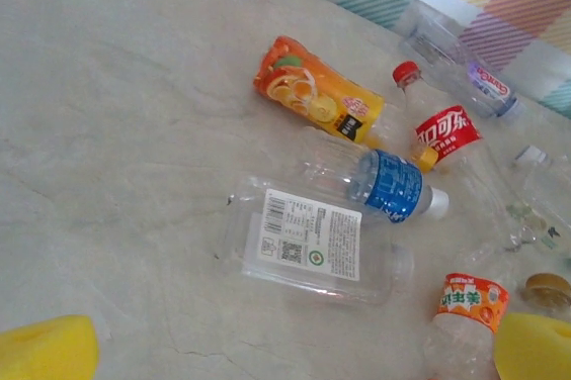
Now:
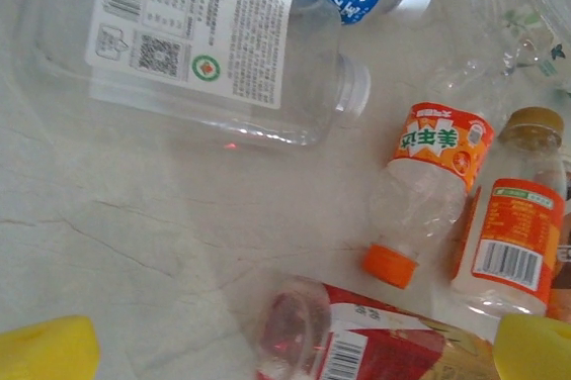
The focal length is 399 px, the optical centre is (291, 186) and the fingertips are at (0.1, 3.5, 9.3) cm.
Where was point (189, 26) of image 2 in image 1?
[306, 235]
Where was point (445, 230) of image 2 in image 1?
[484, 368]
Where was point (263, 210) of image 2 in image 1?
[348, 352]
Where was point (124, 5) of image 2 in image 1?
[273, 226]
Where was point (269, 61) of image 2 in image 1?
[351, 251]
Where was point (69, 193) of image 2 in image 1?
[227, 336]
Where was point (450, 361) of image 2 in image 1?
out of view
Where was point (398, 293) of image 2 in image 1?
out of view
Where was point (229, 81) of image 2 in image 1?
[329, 264]
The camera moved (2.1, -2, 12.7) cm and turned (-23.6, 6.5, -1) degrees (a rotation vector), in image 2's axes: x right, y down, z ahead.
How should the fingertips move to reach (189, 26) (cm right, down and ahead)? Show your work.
Same point in image 1: (306, 235)
Lens distortion: small
Corrected for the turn = (306, 235) rotated by (23.6, -6.5, 1) degrees = (260, 67)
Disparity in x = 260 - 189 = 71 px
Pixels from centre = 260 - 291 = -31 px
Depth = (focal length · move right - pixels from centre · move ahead) / disparity = (399 · 2.1 - (-31) · 12.7) / 71 = (837.9 - (-393.7)) / 71 = 1231.6 / 71 = 17.3 cm
Right of the camera = (x - centre x) · depth / focal length = (189 - 291) · 17.3 / 399 = -4.4 cm
Down from the camera = (y - centre y) · depth / focal length = (26 - 186) · 17.3 / 399 = -6.9 cm
From the fingertips = (right, down, depth) - fingertips = (-4.4, -6.9, 17.3) - (0.1, 3.5, 9.3) = (-4.5, -10.4, 8.0) cm
Between the fingers? no
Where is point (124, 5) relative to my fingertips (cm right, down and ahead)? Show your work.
Same point in image 1: (273, 226)
Lens distortion: small
Corrected for the turn = (273, 226) rotated by (23.6, -6.5, 1) degrees = (225, 56)
Disparity in x = 225 - 124 = 101 px
Pixels from centre = 225 - 291 = -66 px
Depth = (focal length · move right - pixels from centre · move ahead) / disparity = (399 · 2.1 - (-66) · 12.7) / 101 = (837.9 - (-838.2)) / 101 = 1676.1 / 101 = 16.6 cm
Right of the camera ≈ -7.1 cm
Down from the camera ≈ -7.6 cm
From the fingertips = (right, down, depth) - fingertips = (-7.1, -7.6, 16.6) - (0.1, 3.5, 9.3) = (-7.2, -11.1, 7.3) cm
Between the fingers? no
